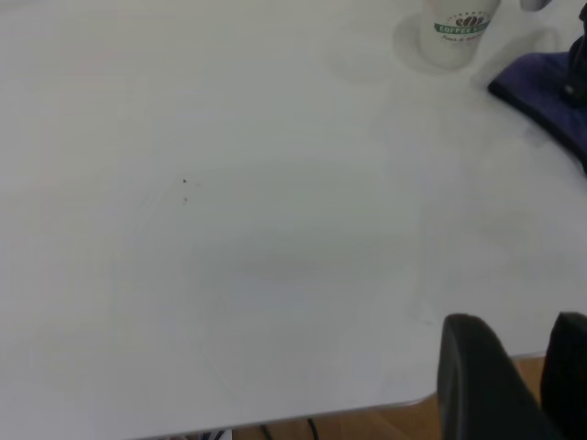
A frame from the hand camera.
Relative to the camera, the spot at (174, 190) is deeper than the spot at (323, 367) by 3 in.
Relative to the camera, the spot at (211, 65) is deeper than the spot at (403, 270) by 5 in.
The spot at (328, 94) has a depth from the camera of 24 in.
